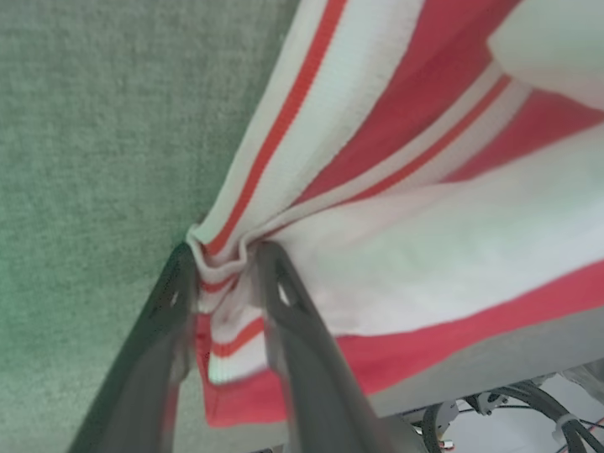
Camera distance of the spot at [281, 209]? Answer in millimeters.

94 millimeters or so.

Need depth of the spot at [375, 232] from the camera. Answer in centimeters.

Roughly 10.3 centimeters.

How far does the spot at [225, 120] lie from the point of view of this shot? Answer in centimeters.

Maybe 7.9 centimeters.

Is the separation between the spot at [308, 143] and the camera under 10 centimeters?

yes

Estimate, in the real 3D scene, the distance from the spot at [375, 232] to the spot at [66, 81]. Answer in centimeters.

~7.4 centimeters

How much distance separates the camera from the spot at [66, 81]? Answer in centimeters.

It's about 6.4 centimeters away.

